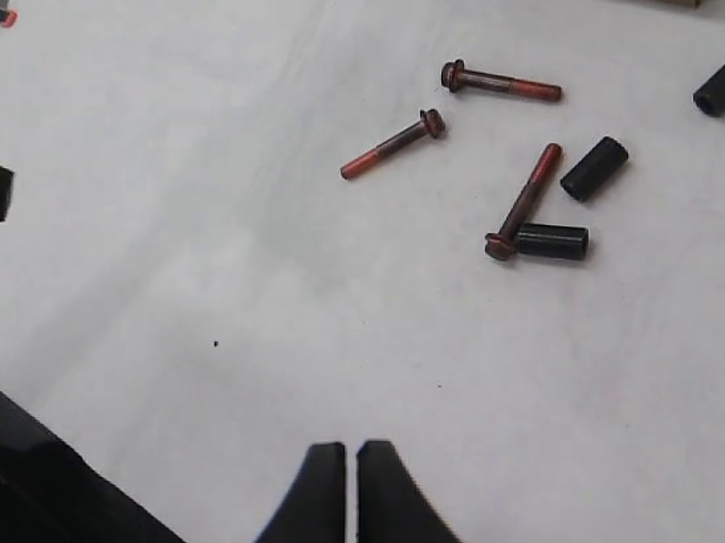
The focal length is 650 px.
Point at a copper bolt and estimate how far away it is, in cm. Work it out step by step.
Pixel: (431, 125)
Endpoints: (353, 178), (439, 117)
Apparent size = √((439 - 353)² + (178 - 117)²) = 105 px
True size ≈ 7.0 cm
Depth = focal length × true size / apparent size = 650 × 7.0 / 105 = 43.3 cm
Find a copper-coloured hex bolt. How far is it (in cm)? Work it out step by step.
Pixel: (501, 248)
Endpoints: (491, 257), (561, 154)
Apparent size = √((561 - 491)² + (257 - 154)²) = 125 px
True size ≈ 7.2 cm
Depth = focal length × true size / apparent size = 650 × 7.2 / 125 = 37.4 cm
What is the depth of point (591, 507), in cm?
32.6
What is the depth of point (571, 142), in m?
0.379
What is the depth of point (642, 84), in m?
0.370
